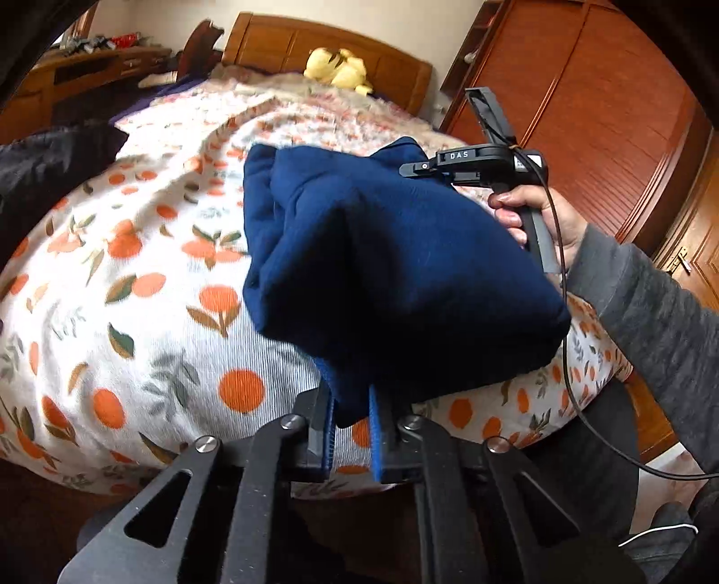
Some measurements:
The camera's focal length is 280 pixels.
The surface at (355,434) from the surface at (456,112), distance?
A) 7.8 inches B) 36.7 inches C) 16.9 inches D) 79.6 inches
D
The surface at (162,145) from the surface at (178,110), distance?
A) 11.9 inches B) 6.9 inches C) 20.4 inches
A
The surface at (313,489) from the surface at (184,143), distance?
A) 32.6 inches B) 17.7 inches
B
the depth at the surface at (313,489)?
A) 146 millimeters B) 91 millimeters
A
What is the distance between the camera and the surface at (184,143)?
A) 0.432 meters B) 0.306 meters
B
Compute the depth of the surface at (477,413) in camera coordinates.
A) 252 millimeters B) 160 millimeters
B
